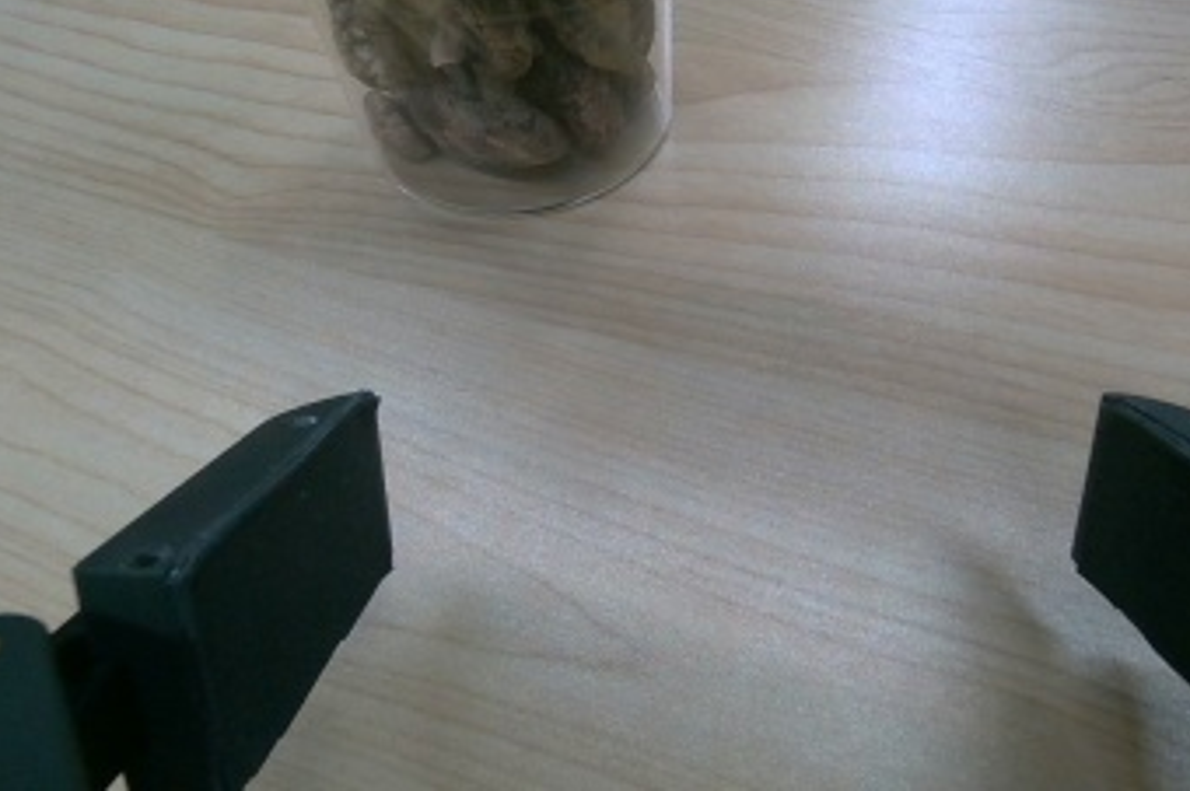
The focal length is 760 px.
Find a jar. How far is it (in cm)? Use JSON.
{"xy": [495, 47], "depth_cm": 12.0}
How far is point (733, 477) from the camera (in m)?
0.117
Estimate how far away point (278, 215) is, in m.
0.149
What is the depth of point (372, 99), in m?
0.134
